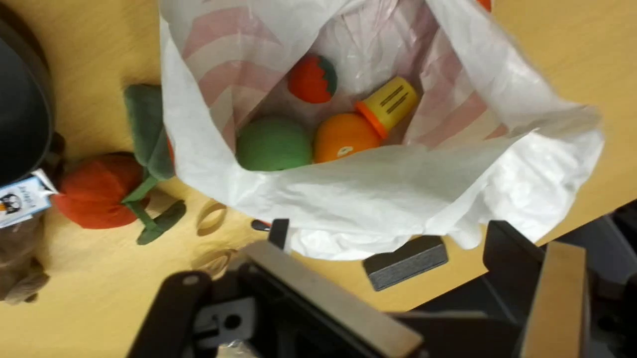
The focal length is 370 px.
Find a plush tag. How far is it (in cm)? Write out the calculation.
Location: (24, 199)
Edges: (15, 182), (31, 215)
Size in the image = sqrt((31 - 15)**2 + (215 - 182)**2) = 37 px
Physical size ~ 3.3 cm
Distance = focal length * physical size / size in the image = 370 * 3.3 / 37 = 33.0 cm
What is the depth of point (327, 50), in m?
0.374
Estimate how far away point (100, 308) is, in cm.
52.4
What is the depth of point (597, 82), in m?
0.464
